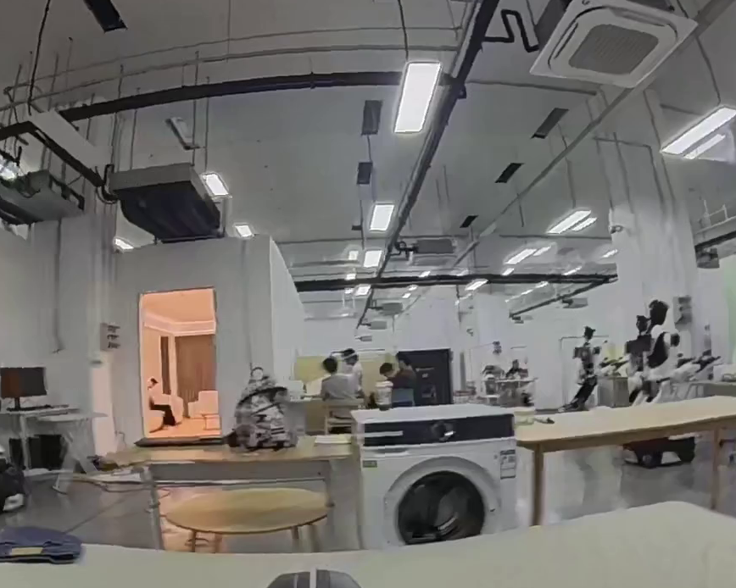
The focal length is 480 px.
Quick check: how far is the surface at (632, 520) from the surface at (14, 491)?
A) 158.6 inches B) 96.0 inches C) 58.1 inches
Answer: A
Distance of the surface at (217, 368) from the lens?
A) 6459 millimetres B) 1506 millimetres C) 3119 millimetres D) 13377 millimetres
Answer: A
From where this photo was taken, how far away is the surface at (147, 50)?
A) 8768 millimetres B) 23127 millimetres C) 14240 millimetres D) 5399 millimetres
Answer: D
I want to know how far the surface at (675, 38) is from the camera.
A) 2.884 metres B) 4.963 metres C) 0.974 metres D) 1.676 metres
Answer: A
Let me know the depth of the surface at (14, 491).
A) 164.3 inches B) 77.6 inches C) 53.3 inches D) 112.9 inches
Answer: D
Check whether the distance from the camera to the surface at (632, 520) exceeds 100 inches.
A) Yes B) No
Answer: B
